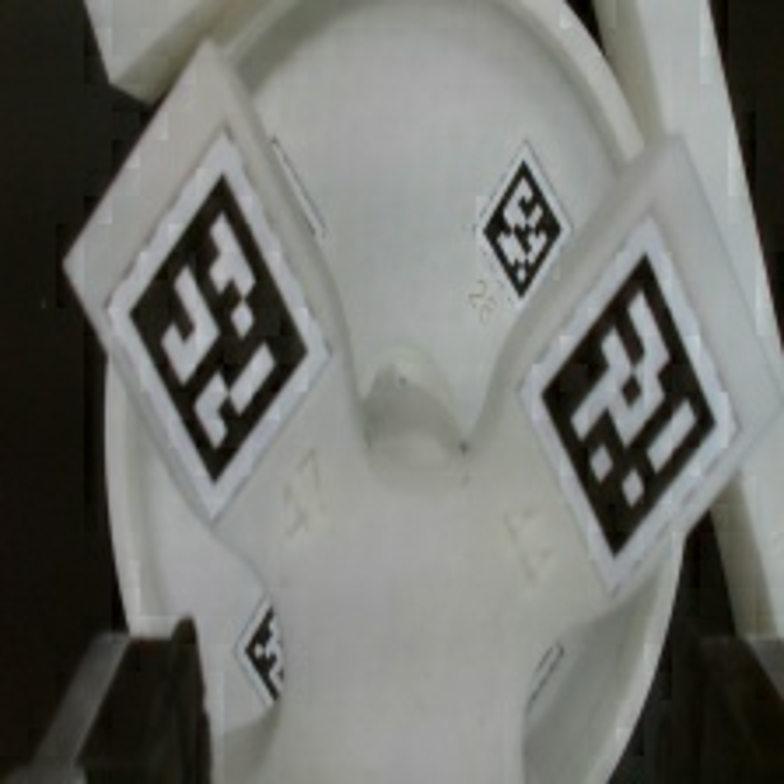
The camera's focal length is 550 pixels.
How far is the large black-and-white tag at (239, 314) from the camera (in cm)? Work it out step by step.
Real size: about 2.7 cm
Endpoints: (132, 363), (298, 288)
Size in pixels = sqrt((298 - 132)^2 + (363 - 288)^2) = 182 px
Distance from the camera = focal length * real size / size in pixels = 550 * 2.7 / 182 = 8.2 cm
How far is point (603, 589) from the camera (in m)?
0.090
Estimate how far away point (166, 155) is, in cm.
8.3
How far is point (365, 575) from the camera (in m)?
0.090
